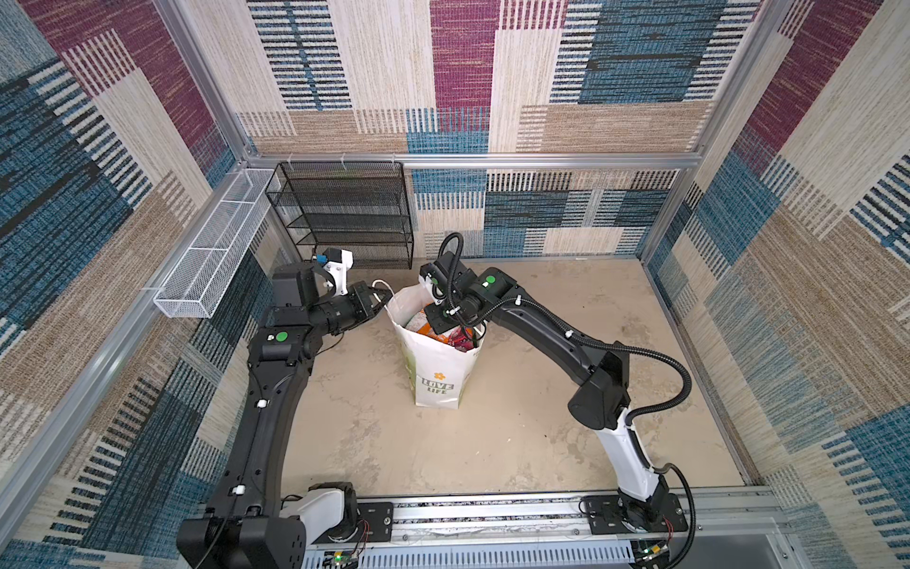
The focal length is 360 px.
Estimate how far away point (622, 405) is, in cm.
59.6
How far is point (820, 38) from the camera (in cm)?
66.1
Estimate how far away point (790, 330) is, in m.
0.728
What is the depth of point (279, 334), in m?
0.500
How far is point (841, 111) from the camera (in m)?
0.624
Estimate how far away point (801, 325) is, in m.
0.705
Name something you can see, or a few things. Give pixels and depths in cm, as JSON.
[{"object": "black wire mesh shelf", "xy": [320, 207], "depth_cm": 110.6}, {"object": "white wire mesh basket", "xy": [196, 286], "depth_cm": 71.1}, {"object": "aluminium base rail", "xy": [545, 530], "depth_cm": 74.1}]
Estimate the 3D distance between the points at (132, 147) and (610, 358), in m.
0.879
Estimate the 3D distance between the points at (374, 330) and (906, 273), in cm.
106.7
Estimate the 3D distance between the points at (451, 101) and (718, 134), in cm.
69.1
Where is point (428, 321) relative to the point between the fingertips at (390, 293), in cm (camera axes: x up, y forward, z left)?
-5.7, 3.3, -7.4
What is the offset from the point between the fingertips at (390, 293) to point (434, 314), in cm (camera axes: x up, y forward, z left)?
-4.3, 2.9, -8.7
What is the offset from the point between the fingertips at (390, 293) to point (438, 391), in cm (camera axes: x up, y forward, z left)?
-22.3, 10.5, -9.1
